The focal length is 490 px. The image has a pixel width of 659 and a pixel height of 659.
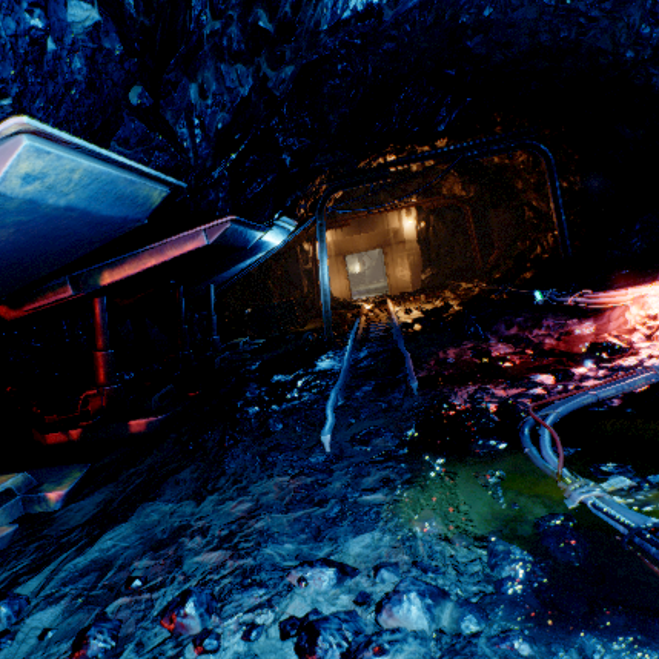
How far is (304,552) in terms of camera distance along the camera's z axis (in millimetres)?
2554

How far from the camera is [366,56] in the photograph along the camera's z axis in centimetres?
707

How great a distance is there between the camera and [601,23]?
732 centimetres

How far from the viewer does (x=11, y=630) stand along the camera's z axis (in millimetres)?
2074

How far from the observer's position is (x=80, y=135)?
9.19 ft

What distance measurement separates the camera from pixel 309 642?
1807 mm

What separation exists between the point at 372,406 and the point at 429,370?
64.4 inches

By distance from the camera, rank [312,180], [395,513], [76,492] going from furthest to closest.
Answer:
[312,180], [76,492], [395,513]

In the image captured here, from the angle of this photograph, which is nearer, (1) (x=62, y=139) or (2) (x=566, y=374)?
(1) (x=62, y=139)

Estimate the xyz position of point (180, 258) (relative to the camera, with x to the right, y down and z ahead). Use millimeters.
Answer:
(-1649, -755, 5275)

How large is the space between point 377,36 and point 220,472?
5903mm

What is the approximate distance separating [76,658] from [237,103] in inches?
157

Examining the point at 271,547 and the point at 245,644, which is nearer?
the point at 245,644

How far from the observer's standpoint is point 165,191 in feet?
11.5

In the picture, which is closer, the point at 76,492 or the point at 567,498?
the point at 567,498

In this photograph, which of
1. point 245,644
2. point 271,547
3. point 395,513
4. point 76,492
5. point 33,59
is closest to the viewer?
point 245,644

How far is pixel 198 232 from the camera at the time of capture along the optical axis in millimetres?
4969

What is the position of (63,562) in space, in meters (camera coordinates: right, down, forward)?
(-1.56, 1.37, 2.60)

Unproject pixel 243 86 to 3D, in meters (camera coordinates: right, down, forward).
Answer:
(-0.72, -1.93, 4.08)

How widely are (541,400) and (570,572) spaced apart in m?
2.64

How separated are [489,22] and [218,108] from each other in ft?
16.6

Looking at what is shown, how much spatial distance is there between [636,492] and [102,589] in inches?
116

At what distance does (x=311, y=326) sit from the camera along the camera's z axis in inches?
610
